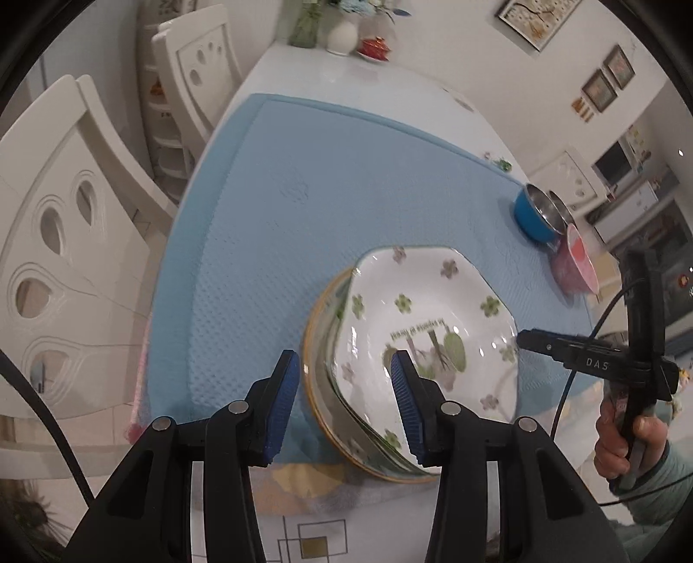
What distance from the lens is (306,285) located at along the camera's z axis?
23.1 cm

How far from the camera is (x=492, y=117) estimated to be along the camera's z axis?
34.97 inches

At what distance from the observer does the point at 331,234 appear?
0.862 feet

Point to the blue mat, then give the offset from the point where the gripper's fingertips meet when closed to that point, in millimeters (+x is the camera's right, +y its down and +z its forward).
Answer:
[303,208], offset (-41, -118, 135)

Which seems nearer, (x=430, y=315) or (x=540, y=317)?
(x=430, y=315)

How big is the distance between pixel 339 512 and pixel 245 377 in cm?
14.0

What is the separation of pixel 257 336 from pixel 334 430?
9.3 centimetres

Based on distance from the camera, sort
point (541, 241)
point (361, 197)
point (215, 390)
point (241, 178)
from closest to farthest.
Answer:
point (215, 390) < point (241, 178) < point (361, 197) < point (541, 241)

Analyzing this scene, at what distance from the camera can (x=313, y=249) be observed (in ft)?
0.81

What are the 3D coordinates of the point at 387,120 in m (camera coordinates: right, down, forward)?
(0.081, -0.307, 0.411)

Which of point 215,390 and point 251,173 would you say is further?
point 251,173

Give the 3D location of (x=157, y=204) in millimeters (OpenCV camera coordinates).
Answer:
(-261, -119, 295)

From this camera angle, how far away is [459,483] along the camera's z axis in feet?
0.15

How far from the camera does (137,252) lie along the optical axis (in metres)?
0.26

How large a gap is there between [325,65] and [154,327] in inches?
28.17

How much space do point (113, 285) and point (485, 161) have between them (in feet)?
2.28

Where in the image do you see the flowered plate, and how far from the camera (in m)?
[429,321], 0.225 m

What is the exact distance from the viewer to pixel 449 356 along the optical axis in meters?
0.22

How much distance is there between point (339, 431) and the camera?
0.499 feet
